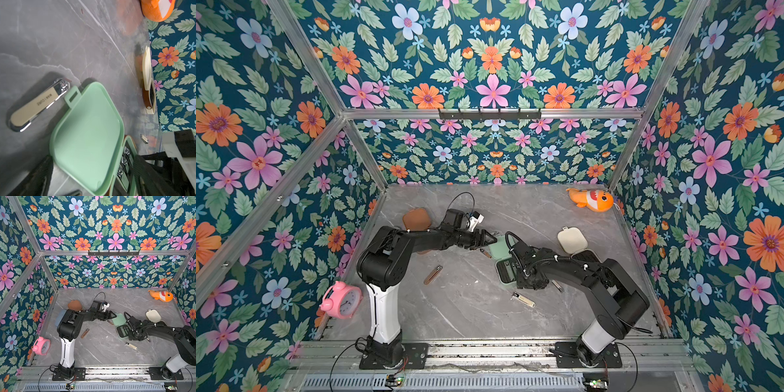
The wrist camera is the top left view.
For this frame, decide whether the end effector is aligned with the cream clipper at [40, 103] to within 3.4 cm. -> no
